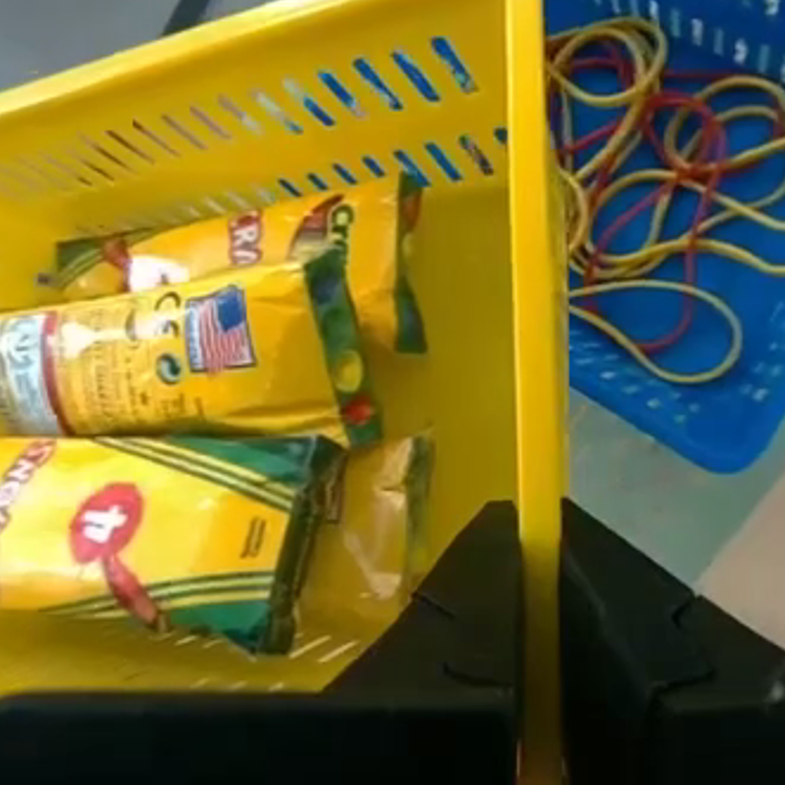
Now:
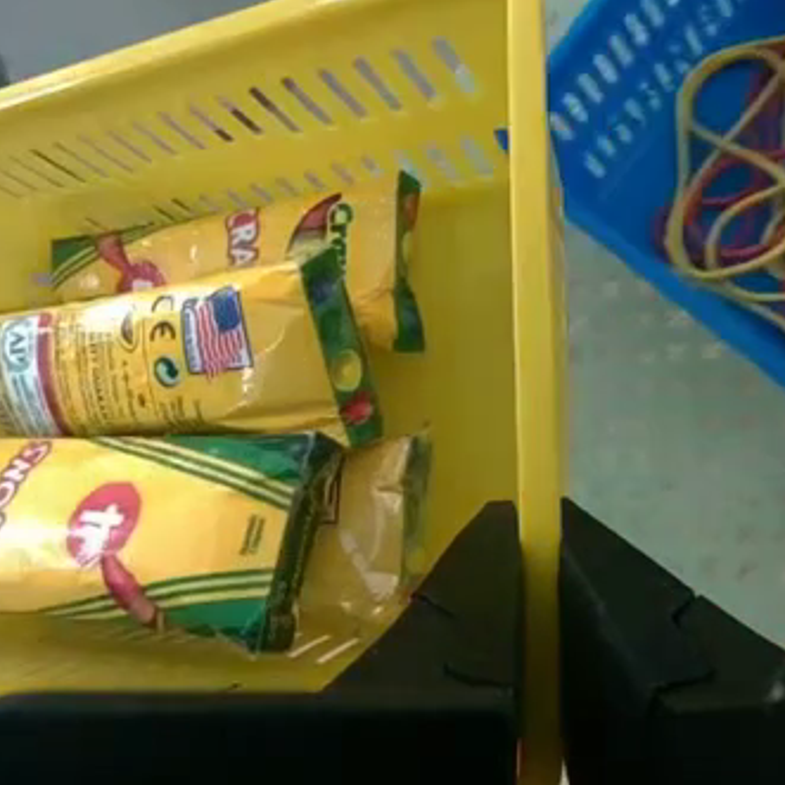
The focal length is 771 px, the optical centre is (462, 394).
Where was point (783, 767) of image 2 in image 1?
on the gripper
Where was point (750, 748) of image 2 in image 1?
on the gripper
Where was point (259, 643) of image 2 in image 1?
moved
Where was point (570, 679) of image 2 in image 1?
on the gripper
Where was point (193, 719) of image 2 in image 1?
on the gripper
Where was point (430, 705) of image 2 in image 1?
on the gripper
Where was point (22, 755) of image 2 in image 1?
on the gripper
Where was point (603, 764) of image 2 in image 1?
on the gripper
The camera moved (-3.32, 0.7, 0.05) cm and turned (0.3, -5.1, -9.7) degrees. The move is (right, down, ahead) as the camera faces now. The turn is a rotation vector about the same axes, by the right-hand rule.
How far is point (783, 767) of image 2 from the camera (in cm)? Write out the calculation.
In image 1: it moves with the camera, so can't triangulate
Depth ≈ 4.1 cm
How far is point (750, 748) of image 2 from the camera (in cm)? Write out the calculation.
In image 1: it moves with the camera, so can't triangulate
Depth ≈ 4.5 cm
